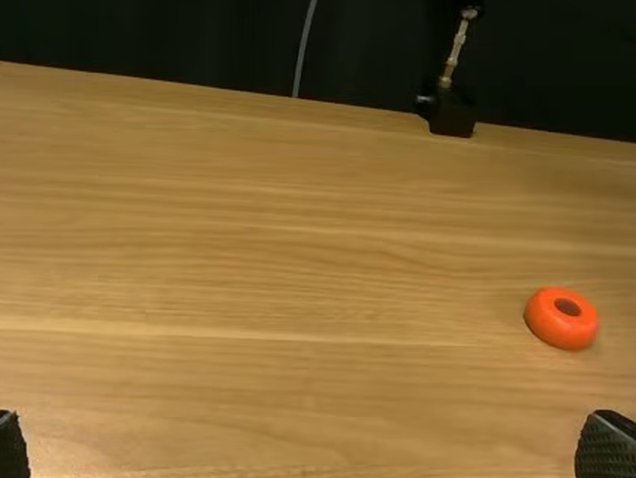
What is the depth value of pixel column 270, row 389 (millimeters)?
287 millimeters
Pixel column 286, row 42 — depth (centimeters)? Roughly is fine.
66 centimeters
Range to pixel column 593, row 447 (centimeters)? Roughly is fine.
8 centimeters
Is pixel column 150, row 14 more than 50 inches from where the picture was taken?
nope
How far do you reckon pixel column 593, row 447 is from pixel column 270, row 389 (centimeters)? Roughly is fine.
22 centimeters
